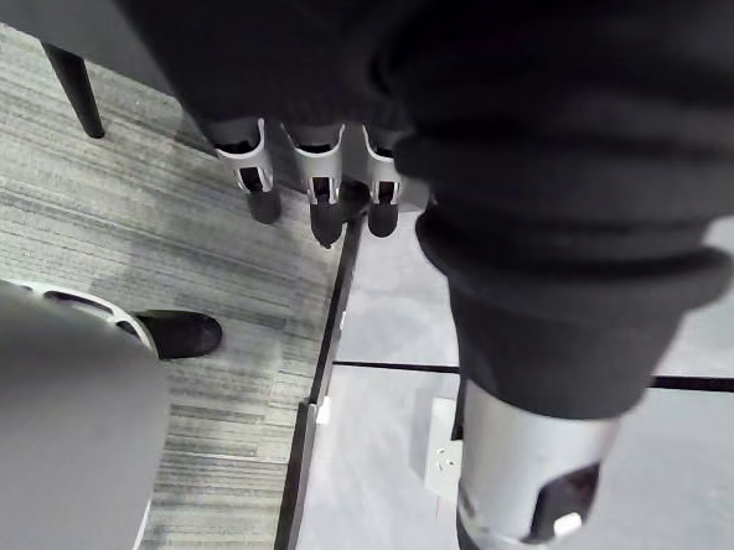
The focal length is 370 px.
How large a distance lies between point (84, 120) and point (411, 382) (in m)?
0.536

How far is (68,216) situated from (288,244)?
312 mm

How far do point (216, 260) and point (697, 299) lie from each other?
63.7 cm

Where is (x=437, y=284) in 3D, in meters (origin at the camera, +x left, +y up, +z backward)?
(-0.078, -0.011, -0.417)

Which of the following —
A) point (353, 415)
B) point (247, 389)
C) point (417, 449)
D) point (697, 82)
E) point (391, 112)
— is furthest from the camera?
point (247, 389)

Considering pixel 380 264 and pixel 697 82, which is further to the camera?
pixel 380 264

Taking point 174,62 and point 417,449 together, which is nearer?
point 174,62

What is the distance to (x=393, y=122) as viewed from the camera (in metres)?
0.065

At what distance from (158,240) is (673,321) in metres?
0.654

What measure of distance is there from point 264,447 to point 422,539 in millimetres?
345

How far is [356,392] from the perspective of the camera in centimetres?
51.5

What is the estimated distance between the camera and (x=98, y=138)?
0.570 m

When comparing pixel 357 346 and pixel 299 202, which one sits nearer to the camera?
pixel 357 346

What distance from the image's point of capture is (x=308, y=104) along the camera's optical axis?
7.0 centimetres

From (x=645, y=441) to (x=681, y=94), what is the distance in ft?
0.773

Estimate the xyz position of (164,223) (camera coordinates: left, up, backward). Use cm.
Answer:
(31.8, 8.0, -59.4)

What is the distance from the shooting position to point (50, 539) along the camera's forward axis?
121 millimetres

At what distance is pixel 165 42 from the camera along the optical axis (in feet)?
0.204

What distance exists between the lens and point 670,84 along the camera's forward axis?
0.040 metres

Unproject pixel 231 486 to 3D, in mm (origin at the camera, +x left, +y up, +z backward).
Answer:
(209, -326, -577)

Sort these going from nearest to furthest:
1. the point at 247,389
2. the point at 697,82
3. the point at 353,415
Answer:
the point at 697,82
the point at 353,415
the point at 247,389

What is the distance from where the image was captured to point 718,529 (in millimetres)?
170

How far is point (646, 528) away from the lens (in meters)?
0.196
